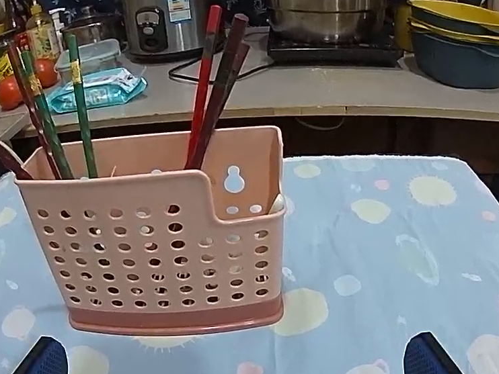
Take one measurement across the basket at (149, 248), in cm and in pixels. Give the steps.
True size: about 15.8 cm
Edge pixels: (147, 135), (161, 334)
Size in pixels = sqrt((161 - 147)^2 + (334 - 135)^2) = 199 px
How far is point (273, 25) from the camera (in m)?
0.835
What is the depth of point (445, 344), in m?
0.291
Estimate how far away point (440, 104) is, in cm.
61.8
